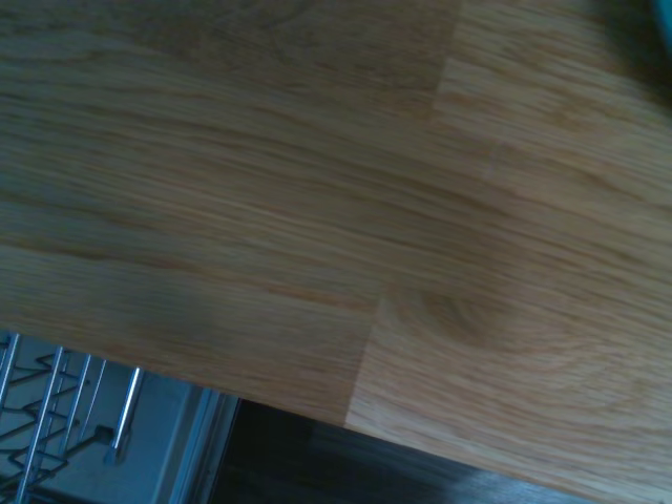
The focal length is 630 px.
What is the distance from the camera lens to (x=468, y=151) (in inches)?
8.37

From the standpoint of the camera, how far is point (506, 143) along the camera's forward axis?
0.21 m

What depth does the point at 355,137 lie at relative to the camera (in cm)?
21.3

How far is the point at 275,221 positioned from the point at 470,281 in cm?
6.9

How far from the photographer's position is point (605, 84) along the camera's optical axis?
0.21 meters

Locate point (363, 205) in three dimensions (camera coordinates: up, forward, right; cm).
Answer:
(1.7, 21.2, 0.7)

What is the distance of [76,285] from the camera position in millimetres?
212

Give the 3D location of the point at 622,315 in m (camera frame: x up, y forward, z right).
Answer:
(-0.020, 0.211, 0.092)

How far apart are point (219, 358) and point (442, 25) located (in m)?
0.14

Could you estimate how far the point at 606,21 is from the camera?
21.4cm

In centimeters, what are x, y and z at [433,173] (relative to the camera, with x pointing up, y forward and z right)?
(2.8, 21.2, 3.0)

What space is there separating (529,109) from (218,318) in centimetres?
12.6

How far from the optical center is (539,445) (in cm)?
21.1

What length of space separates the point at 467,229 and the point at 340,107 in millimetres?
59

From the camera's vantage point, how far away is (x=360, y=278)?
21.2cm

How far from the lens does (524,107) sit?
0.699 ft

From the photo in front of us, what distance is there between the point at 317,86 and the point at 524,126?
0.07 meters

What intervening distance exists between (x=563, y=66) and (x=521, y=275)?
0.235 ft
